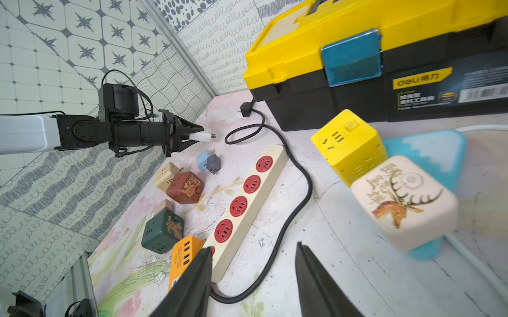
The lateral correction needed for the white plug near <204, 136> is to the left.
Along the camera's viewing axis, the white plug near <204, 136> is 50.6 centimeters out.
